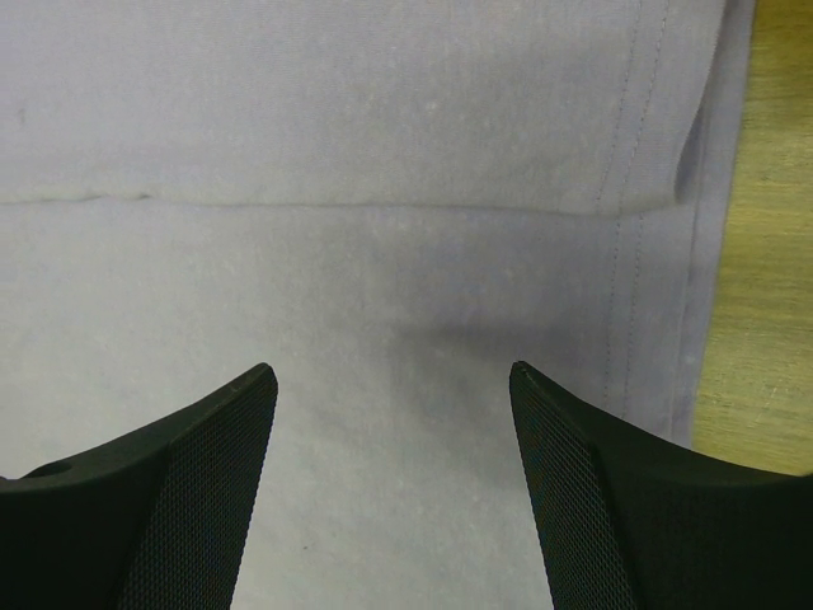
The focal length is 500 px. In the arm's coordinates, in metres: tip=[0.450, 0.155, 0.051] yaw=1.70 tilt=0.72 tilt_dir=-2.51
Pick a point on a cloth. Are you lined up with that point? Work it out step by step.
Cloth: at (390, 314)
Where the gripper would land if lowered straight down: (429, 340)
Error right in the picture ≈ -0.015 m
Error up in the picture ≈ 0.009 m
Picture right, in the arm's axes = (cos(yaw), sin(yaw)) = (cos(1.70), sin(1.70)) = (-0.129, 0.992)
Picture up, in the arm's axes = (-sin(yaw), cos(yaw)) = (-0.992, -0.129)
Move = error right × picture right + error up × picture up = -0.015 × (-0.129, 0.992) + 0.009 × (-0.992, -0.129) = (-0.007, -0.016) m
New position = tip + move = (0.450, 0.155) + (-0.007, -0.016) = (0.443, 0.139) m
Distance to move = √((-0.007)² + (-0.016)²) = 0.017 m
Lined up (within 0.02 m)? 0.017 < 0.02, so yes
